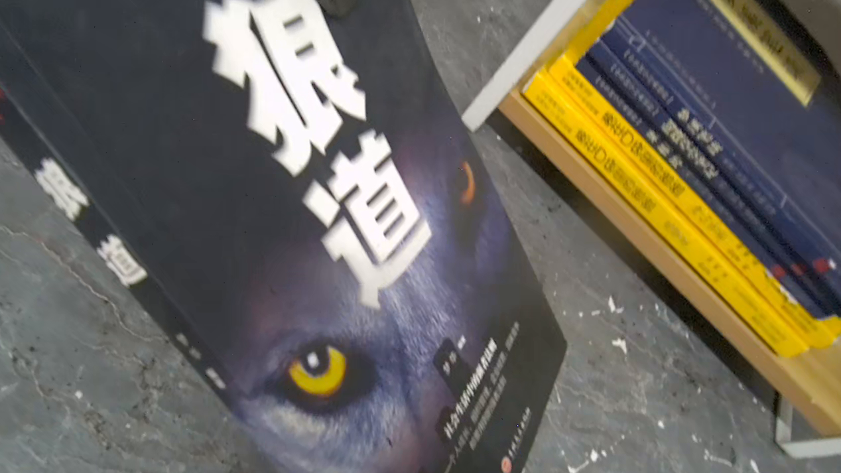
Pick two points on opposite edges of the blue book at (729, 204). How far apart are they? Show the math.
True size ≈ 18.1 cm
Endpoints: (588, 53), (832, 314)
Apparent size = √((832 − 588)² + (314 − 53)²) = 357 px
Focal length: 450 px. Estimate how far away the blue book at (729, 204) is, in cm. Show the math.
Distance from the camera = focal length × true size / apparent size = 450 × 18.1 / 357 = 22.8 cm
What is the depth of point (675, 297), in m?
0.305
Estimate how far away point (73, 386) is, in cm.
15.5
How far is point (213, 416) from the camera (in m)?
0.168
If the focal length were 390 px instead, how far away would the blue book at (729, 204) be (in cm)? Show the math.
Distance from the camera = focal length × true size / apparent size = 390 × 18.1 / 357 = 19.8 cm
